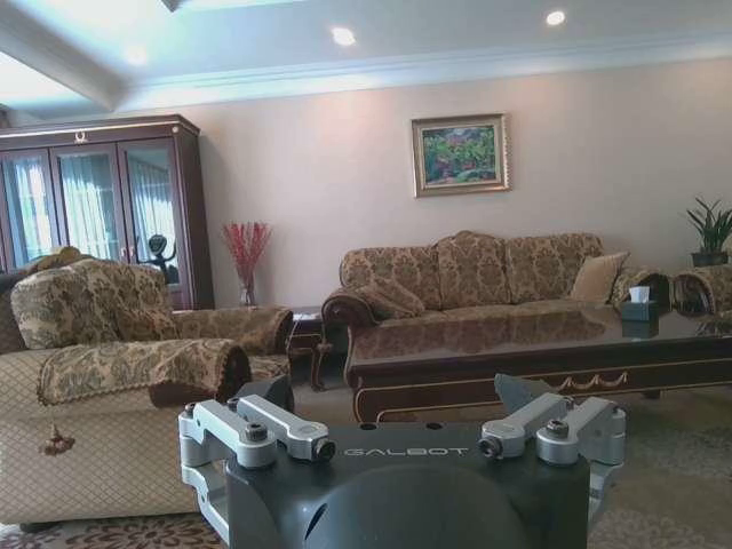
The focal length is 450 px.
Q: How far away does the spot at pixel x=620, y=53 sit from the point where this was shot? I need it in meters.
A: 3.723
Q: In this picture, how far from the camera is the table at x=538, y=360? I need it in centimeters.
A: 172.7
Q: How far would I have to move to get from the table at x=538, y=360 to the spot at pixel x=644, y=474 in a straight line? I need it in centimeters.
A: 60.6
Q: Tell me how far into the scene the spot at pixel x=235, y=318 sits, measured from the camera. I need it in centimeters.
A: 243.1
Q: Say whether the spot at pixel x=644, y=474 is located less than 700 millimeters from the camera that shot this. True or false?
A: False.
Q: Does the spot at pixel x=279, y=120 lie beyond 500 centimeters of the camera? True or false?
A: False.
